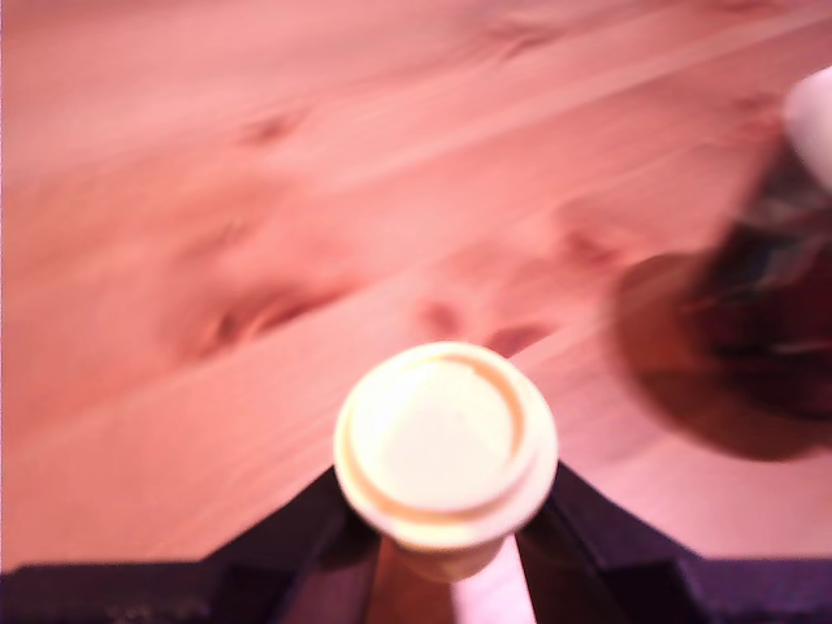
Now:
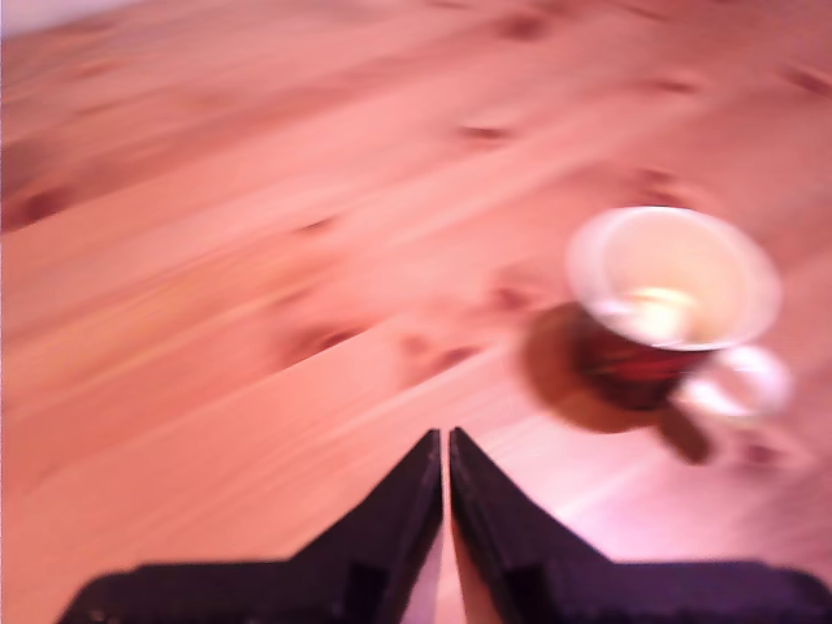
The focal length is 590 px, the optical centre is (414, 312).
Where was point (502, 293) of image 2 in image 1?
[574, 240]
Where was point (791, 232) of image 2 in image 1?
out of view
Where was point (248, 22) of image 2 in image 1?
out of view
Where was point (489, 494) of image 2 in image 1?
on the gripper
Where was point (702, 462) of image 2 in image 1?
out of view
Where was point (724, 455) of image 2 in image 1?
out of view
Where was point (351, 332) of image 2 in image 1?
[331, 296]
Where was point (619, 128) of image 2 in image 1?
[684, 38]
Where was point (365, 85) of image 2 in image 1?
out of view
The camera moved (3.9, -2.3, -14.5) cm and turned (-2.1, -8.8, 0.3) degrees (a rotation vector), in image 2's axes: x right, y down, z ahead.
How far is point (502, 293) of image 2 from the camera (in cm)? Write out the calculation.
Match in image 1: (574, 240)
Lens distortion: small
With the camera's turn undone = (574, 240) rotated by (2.1, 8.8, -0.3) degrees = (677, 212)
Parallax in x = 677 - 502 = 175 px
Pixels from centre = 677 - 414 = 263 px
Depth = (focal length · move right - pixels from centre · move ahead) / parallax = (590 · 3.9 - 263 · (-14.5)) / 175 = (2301 - (-3813.5)) / 175 = 6114.5 / 175 = 34.9 cm
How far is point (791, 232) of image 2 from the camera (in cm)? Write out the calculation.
Match in image 1: out of view, so can't triangulate
Depth ≈ 37.3 cm
